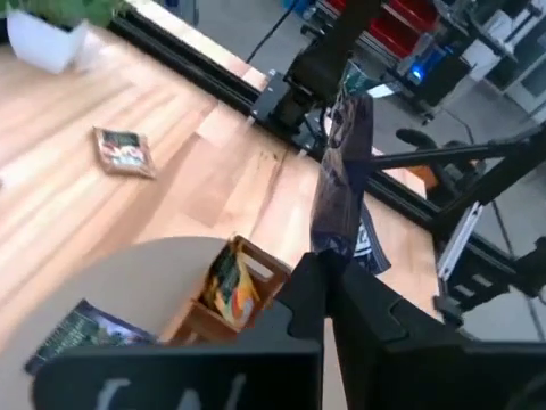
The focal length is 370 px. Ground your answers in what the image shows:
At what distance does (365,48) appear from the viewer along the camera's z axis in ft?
13.208

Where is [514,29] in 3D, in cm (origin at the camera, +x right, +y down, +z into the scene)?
(221.7, -161.3, 323.6)

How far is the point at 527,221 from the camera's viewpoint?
3.486 metres

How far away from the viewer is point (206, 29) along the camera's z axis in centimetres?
271.8

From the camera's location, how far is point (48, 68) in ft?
1.597

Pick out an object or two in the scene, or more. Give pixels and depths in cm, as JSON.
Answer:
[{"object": "dark tea packet", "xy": [342, 171], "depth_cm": 10.1}]

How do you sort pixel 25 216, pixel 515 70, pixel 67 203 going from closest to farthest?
pixel 25 216
pixel 67 203
pixel 515 70

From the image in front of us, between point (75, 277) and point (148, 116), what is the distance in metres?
0.266

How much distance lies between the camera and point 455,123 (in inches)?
163.23

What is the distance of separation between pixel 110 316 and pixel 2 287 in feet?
0.281

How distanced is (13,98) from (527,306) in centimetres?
296.7

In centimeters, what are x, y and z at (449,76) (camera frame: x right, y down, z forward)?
(177.3, -128.2, 358.4)

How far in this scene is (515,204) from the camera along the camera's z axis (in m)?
3.630

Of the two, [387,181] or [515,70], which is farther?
[515,70]

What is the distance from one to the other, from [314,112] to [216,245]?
0.350 m

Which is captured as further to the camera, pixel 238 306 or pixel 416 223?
pixel 416 223

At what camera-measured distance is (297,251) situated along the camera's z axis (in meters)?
0.500

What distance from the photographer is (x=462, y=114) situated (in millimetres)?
4317
